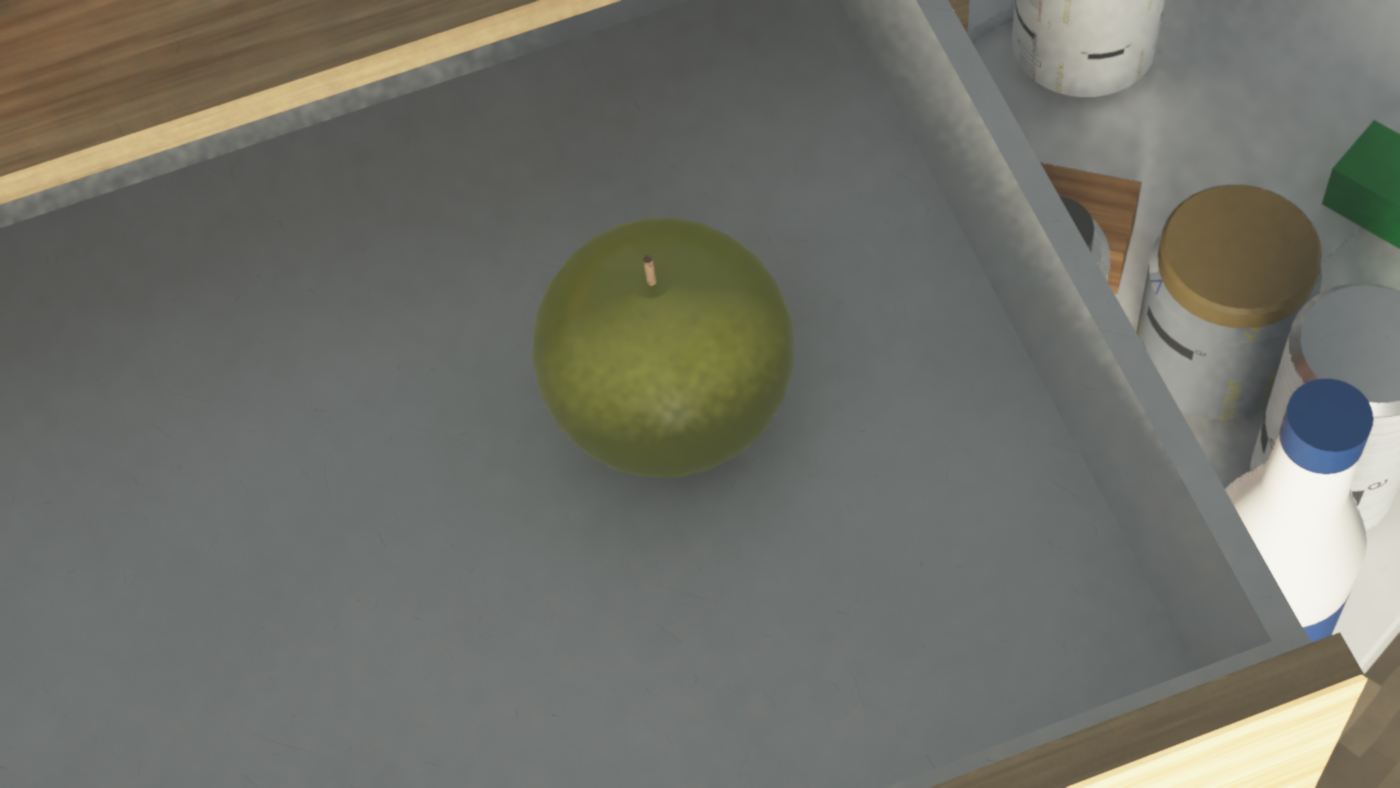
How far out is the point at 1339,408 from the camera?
2.473 feet

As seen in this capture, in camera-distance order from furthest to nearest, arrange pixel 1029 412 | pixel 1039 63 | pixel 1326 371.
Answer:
1. pixel 1039 63
2. pixel 1326 371
3. pixel 1029 412

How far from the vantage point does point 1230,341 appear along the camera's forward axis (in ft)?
3.115

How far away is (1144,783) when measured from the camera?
1.533 ft

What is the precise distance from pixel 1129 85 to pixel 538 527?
0.625 meters

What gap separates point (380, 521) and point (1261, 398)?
0.541m

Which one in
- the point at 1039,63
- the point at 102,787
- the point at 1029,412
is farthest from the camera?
the point at 1039,63

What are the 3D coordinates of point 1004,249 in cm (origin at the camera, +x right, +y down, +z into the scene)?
(8.4, -4.0, 58.5)

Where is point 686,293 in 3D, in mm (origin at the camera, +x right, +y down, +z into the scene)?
(-3, -26, 541)

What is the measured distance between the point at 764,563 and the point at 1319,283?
478 mm

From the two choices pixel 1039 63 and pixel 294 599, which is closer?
pixel 294 599

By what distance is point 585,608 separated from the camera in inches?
22.39

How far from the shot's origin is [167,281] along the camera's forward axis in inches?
24.95

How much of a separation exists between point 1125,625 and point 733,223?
0.167 meters

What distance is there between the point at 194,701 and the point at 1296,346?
51.8 centimetres

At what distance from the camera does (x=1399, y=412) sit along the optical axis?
878mm

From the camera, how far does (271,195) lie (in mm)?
647

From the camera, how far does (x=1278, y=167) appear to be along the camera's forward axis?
1.086 metres

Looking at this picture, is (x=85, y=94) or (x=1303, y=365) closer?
(x=85, y=94)

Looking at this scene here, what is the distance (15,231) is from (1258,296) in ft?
1.765

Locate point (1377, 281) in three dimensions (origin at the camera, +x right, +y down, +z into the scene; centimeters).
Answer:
(33.3, -5.5, 104.9)

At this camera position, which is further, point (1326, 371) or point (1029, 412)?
point (1326, 371)

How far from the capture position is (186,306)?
0.629 metres
